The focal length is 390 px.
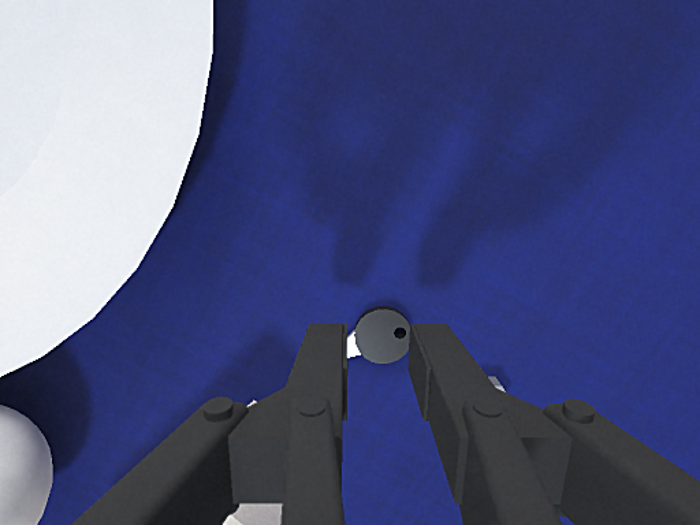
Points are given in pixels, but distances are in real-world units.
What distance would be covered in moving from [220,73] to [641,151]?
0.129 metres

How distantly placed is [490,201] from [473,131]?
0.022 m

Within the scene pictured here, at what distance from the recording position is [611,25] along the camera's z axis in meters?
0.113

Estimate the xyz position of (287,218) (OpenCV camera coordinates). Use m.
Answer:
(-0.020, -0.014, 0.126)

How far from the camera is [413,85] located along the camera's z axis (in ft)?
0.385

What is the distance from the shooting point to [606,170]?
0.121 m

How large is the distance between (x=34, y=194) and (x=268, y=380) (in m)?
0.093

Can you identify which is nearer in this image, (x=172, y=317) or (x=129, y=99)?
(x=129, y=99)

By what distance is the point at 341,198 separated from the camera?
12.4 centimetres

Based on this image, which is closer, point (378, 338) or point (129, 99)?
point (129, 99)

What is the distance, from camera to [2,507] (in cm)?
10.9

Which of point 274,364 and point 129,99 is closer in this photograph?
point 129,99

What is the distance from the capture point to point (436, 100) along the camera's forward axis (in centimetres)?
11.8

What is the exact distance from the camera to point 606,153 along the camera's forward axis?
4.71 inches

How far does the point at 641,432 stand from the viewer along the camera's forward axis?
5.41 inches

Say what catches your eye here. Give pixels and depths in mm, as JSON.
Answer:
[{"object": "key", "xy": [379, 335], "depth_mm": 129}]

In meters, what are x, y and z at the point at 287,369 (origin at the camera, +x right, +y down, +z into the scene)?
(-0.022, 0.037, 0.136)
